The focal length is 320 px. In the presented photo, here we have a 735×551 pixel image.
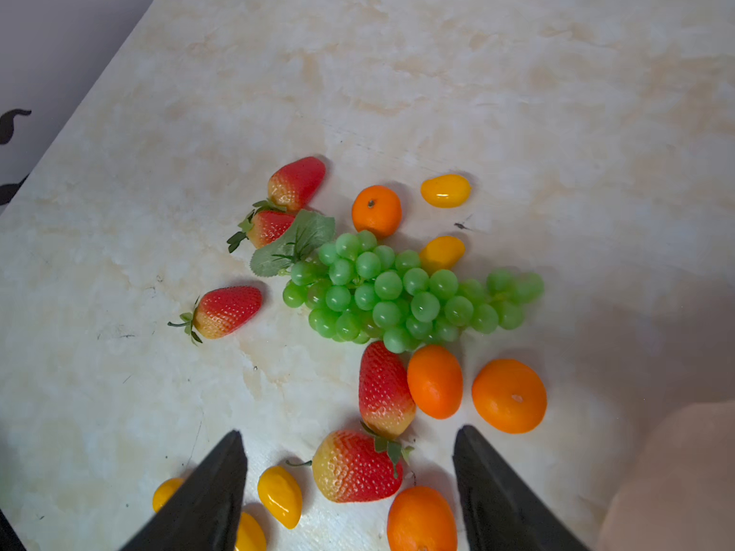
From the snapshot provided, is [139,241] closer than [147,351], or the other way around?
[147,351]

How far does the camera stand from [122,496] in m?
0.268

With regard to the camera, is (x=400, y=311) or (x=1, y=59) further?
(x=1, y=59)

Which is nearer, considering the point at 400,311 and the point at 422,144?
the point at 400,311

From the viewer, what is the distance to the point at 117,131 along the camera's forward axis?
39.5 cm

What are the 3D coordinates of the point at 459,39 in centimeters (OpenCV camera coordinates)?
(9.4, -22.8, 33.0)

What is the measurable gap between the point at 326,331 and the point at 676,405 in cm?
23.3

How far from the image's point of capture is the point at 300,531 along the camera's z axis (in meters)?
0.237

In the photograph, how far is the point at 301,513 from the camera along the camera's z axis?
0.785 feet

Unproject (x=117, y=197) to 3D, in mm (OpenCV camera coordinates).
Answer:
(-299, -86, 363)

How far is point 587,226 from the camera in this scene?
0.841ft

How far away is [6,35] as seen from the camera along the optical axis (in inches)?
14.53

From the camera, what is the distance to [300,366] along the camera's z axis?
26.9cm

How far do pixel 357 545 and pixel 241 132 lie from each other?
376 mm

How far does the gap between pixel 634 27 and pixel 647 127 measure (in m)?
0.100

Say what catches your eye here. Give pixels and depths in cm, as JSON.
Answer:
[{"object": "strawberry", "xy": [357, 465], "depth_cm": 21.6}]

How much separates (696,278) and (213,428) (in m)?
0.380

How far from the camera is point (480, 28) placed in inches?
12.93
